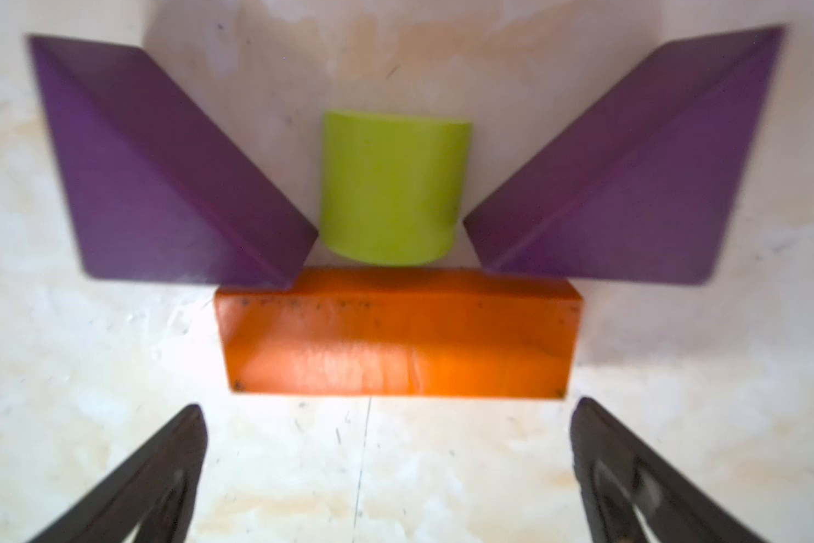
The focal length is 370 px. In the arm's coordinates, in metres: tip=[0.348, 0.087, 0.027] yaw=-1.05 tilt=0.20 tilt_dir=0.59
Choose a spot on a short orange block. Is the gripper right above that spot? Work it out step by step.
Short orange block: pixel (397, 335)
Spot straight below the gripper: (381, 377)
Offset right in the image ≈ 0.004 m
Offset up in the image ≈ 0.023 m
Image right, in the arm's axes = (cos(yaw), sin(yaw)) = (cos(-1.05), sin(-1.05)) = (0.498, -0.867)
Image up, in the arm's axes = (-sin(yaw), cos(yaw)) = (0.867, 0.498)
Move = offset right × image right + offset up × image up = 0.004 × (0.498, -0.867) + 0.023 × (0.867, 0.498) = (0.022, 0.008) m
Target = tip + move = (0.348, 0.087) + (0.022, 0.008) = (0.370, 0.095) m
Length of the move = √(0.022² + 0.008²) = 0.023 m
Lined up (within 0.02 m)? 0.023 ≥ 0.02, so no
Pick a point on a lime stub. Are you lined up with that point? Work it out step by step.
Lime stub: pixel (393, 186)
Spot straight below the gripper: (381, 377)
Offset right in the image ≈ 0.002 m
Offset up in the image ≈ 0.059 m
Image right, in the arm's axes = (cos(yaw), sin(yaw)) = (cos(-1.05), sin(-1.05)) = (0.498, -0.867)
Image up, in the arm's axes = (-sin(yaw), cos(yaw)) = (0.867, 0.498)
Move = offset right × image right + offset up × image up = 0.002 × (0.498, -0.867) + 0.059 × (0.867, 0.498) = (0.052, 0.028) m
Target = tip + move = (0.348, 0.087) + (0.052, 0.028) = (0.400, 0.115) m
Length of the move = √(0.052² + 0.028²) = 0.059 m
Lined up (within 0.02 m)? 0.059 ≥ 0.02, so no
